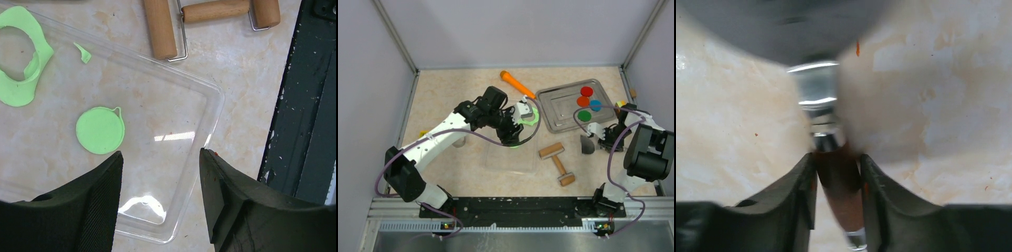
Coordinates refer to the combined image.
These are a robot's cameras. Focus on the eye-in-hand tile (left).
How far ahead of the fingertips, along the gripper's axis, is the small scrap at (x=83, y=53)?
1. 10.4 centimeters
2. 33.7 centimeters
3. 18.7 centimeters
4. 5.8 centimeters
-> 3
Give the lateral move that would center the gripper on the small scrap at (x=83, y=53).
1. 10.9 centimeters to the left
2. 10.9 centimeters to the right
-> 1
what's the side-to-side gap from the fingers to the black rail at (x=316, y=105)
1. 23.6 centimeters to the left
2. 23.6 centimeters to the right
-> 2
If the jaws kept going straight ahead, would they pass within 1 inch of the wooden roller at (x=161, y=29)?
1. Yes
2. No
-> 1
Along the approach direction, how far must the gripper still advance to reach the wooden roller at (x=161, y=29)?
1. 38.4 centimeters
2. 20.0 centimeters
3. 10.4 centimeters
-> 2
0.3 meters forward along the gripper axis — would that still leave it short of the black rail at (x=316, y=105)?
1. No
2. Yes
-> 1
